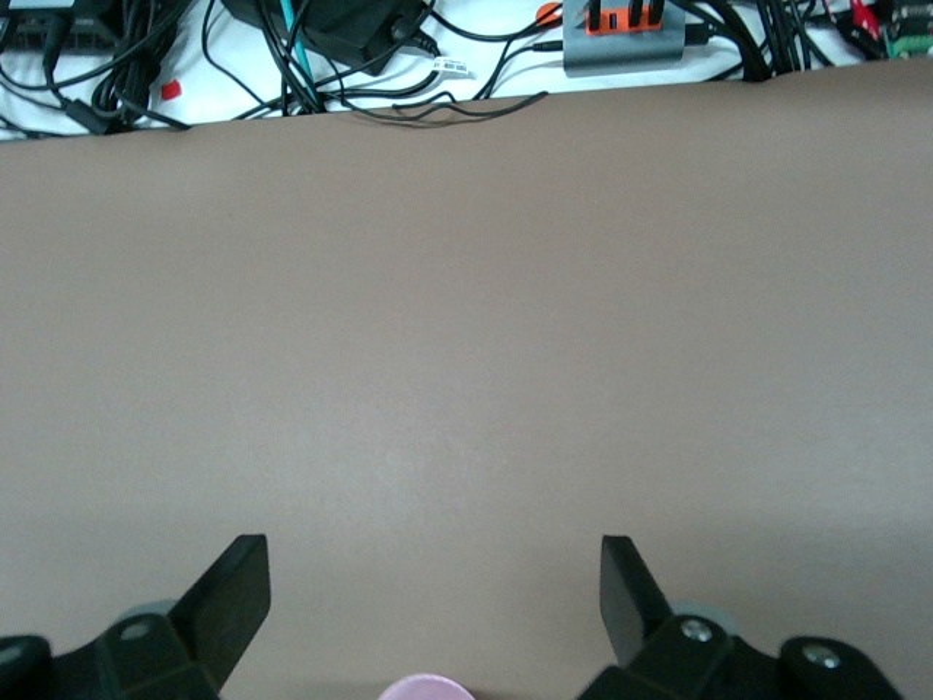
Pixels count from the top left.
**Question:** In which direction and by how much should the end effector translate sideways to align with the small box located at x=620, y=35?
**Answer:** Right by 5.0 inches

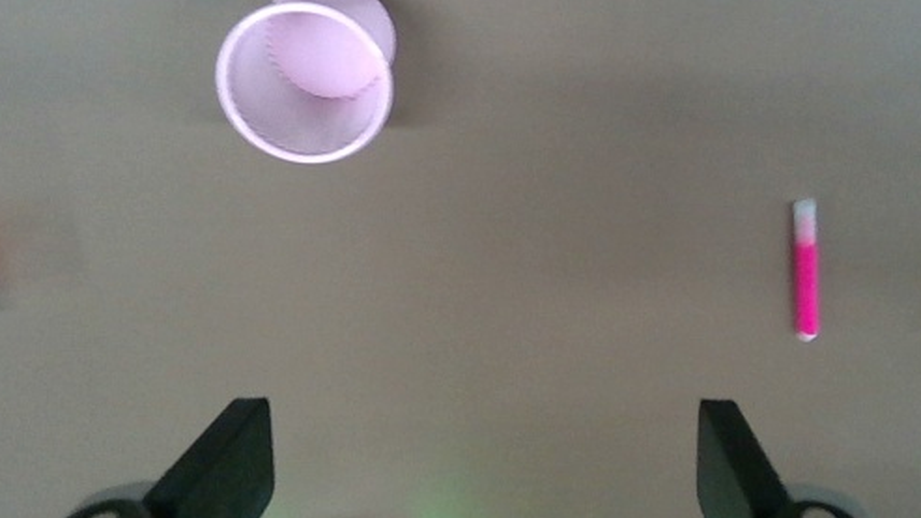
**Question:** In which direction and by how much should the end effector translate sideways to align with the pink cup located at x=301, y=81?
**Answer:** Left by 5.5 inches

